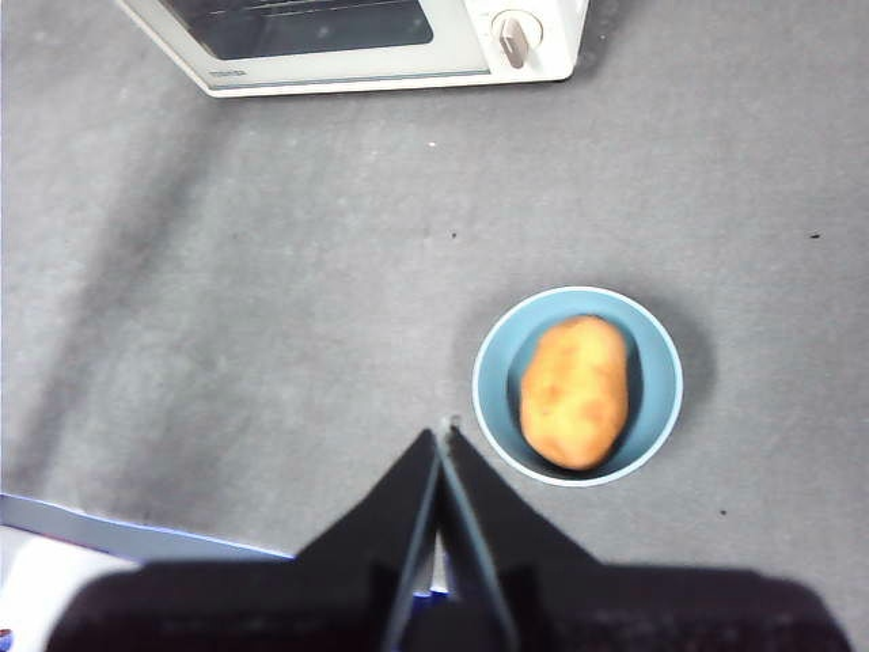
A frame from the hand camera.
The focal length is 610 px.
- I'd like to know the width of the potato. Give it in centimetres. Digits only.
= 6.1
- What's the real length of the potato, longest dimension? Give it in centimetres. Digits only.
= 9.1
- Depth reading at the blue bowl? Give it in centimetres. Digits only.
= 40.0
